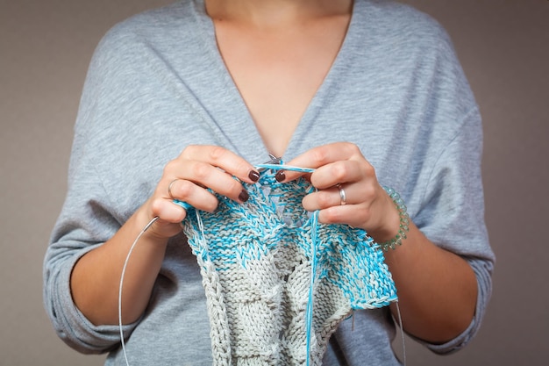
Between the beaded bracelet at pixel (402, 220) and the surface at (250, 140), what's the distance? 21.0 cm
Distance between the surface at (462, 214) and the surface at (83, 273) please 45.7 cm
distance from camera to the beaded bracelet at pixel (402, 220)? 105.3 cm
Looking at this photo, what's the depth of the surface at (462, 214)? 120.1 cm
I need to know: is the surface at (89, 164) over 65 cm from the camera? (yes/no) yes
How far is the surface at (250, 140) from where the picture was taken? 114.8 cm
